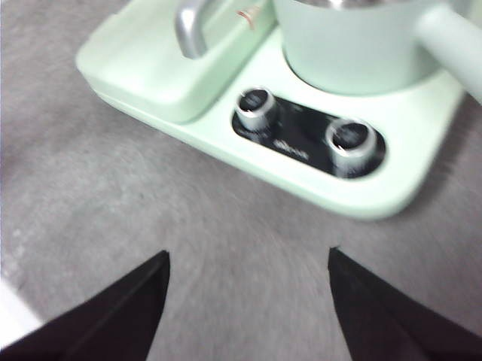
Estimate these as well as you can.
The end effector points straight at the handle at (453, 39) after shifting 0.125 meters to the right and 0.077 meters up.
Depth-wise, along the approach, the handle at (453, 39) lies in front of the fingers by 0.121 meters.
